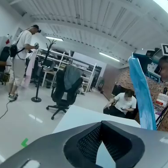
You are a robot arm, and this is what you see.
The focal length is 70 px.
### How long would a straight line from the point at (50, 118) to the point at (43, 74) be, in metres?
2.583 m

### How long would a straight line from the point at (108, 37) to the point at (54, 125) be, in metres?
3.143 m

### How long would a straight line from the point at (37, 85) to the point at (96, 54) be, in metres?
3.738 m

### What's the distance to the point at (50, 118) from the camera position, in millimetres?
1367 mm

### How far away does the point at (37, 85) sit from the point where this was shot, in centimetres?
180.3 cm

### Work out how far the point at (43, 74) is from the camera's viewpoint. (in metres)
3.263 m

